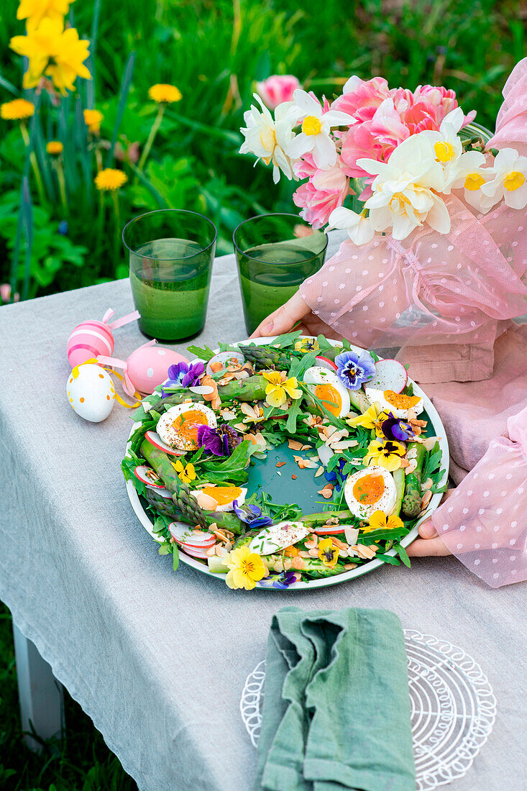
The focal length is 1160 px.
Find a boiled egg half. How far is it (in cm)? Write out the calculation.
Position in the image: (395, 402)
Opposite edges: (366, 393), (422, 409)
Apparent span = √((422 − 366)² + (409 − 393)²) = 58 px
Actual span ≈ 5.1 cm
Depth = focal length × actual span / apparent span = 1160 × 5.1 / 58 = 102.0 cm
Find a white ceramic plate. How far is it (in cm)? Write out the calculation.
Position in the image: (347, 574)
Opposite edges: (152, 538), (447, 469)
Apparent span = √((447 − 152)² + (538 − 469)²) = 303 px
Actual span ≈ 25.0 cm
Depth = focal length × actual span / apparent span = 1160 × 25.0 / 303 = 95.7 cm
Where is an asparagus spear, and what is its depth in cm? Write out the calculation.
Position in the image: (208, 515)
Opposite edges: (147, 498), (242, 527)
Apparent span = √((242 − 147)² + (527 − 498)²) = 99 px
Actual span ≈ 8.1 cm
Depth = focal length × actual span / apparent span = 1160 × 8.1 / 99 = 94.9 cm
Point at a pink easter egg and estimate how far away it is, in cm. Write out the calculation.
Position in the image: (151, 366)
Opposite edges: (130, 380), (175, 351)
Apparent span = √((175 − 130)² + (380 − 351)²) = 54 px
Actual span ≈ 5.1 cm
Depth = focal length × actual span / apparent span = 1160 × 5.1 / 54 = 109.6 cm
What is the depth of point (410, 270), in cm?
107.8
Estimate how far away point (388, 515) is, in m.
0.935
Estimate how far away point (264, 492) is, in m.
0.976
